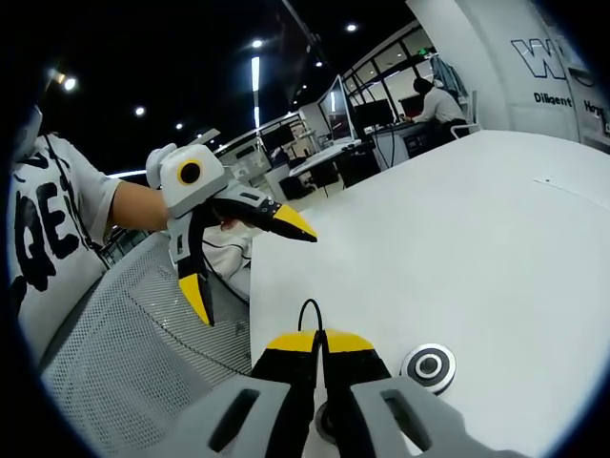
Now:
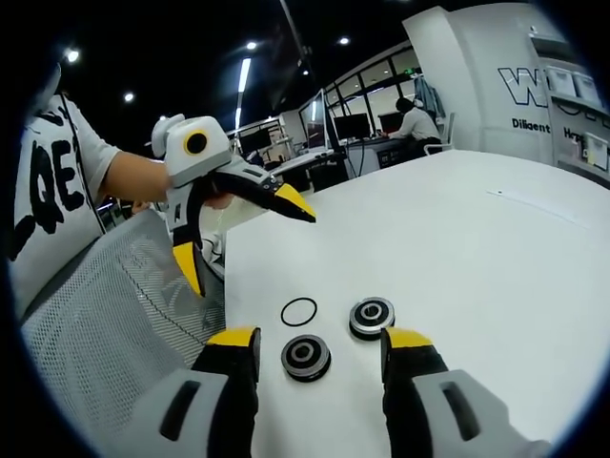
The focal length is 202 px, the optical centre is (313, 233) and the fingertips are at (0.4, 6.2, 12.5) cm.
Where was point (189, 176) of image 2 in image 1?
[187, 206]
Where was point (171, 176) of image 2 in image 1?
[169, 207]
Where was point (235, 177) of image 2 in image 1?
[234, 202]
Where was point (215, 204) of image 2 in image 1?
[223, 225]
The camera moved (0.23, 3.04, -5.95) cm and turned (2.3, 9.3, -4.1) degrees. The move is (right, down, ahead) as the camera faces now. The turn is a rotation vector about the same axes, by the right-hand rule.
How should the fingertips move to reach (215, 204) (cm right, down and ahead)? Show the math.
Match in image 1: (223, 225)
Lens distortion: too large to triangulate
Estimated depth ≈ 23.6 cm
Right of the camera ≈ -12.6 cm
Down from the camera ≈ -3.7 cm
Offset = (right, down, depth) − fingertips = (-12.6, -3.7, 23.6) − (0.4, 6.2, 12.5) = (-13.0, -9.9, 11.1) cm
Between the fingers? no
